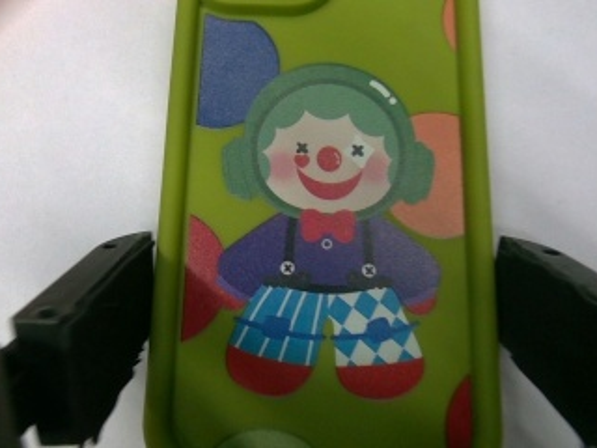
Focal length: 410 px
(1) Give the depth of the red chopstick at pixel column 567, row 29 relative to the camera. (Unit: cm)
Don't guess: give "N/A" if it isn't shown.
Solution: N/A
(2) Let me know the depth of the green case at pixel column 325, row 232. (Unit: cm)
Don't guess: give "N/A" if it isn't shown.
Solution: 7.3 centimeters
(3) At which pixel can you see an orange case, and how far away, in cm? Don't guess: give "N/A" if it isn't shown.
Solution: N/A
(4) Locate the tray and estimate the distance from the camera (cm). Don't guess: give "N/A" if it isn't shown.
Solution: N/A
